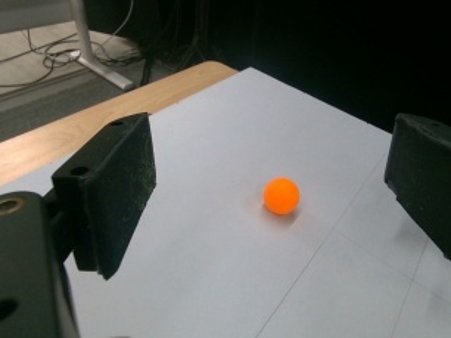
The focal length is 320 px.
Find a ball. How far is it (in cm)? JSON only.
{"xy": [282, 197], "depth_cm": 34.1}
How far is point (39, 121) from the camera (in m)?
1.493
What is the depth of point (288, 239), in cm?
34.0
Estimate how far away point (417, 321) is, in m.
0.293
